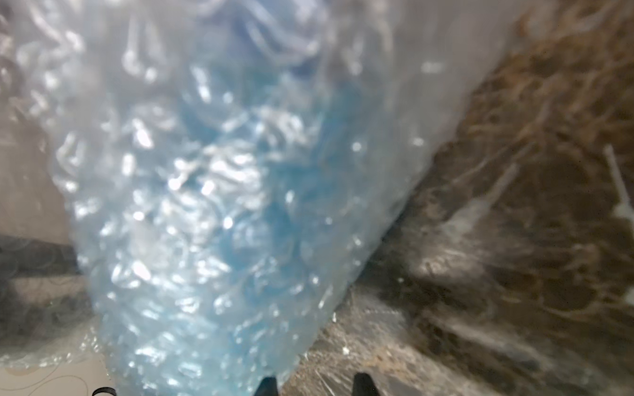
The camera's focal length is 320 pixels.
Input: I'd like the distance from the camera to pixel (572, 267). (in inches) Answer in a sentence.
Output: The camera is 3 in from pixel (572, 267).
Input: Distance between pixel (451, 293) and pixel (85, 346) please
(in inches) Tell me briefly.
Output: Around 7 in.
Input: What's the distance to pixel (500, 196) from the camera position in inches? Tell me briefly.
Output: 3 in from the camera.
